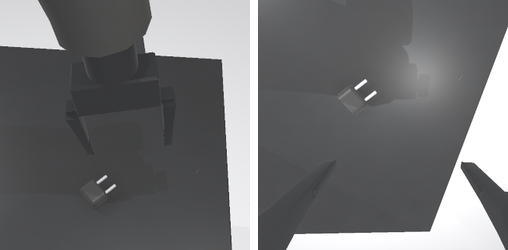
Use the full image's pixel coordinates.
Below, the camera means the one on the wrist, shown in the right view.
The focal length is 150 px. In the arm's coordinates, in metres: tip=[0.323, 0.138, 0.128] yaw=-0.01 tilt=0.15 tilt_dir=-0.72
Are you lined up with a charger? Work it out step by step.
Charger: pixel (354, 98)
Where the gripper would land: (389, 101)
Gap right in the picture ≈ -0.045 m
Gap up in the picture ≈ 0.011 m
Picture right, in the arm's axes = (cos(yaw), sin(yaw)) = (cos(-0.01), sin(-0.01)) = (1.000, -0.010)
Picture up, in the arm's axes = (-sin(yaw), cos(yaw)) = (0.010, 1.000)
Move = gap right × picture right + gap up × picture up = -0.045 × (1.000, -0.010) + 0.011 × (0.010, 1.000) = (-0.045, 0.011) m
New position = tip + move = (0.323, 0.138) + (-0.045, 0.011) = (0.278, 0.149) m
Distance to move = √((-0.045)² + 0.011²) = 0.046 m
Lined up (within 0.02 m)? 0.046 ≥ 0.02, so no
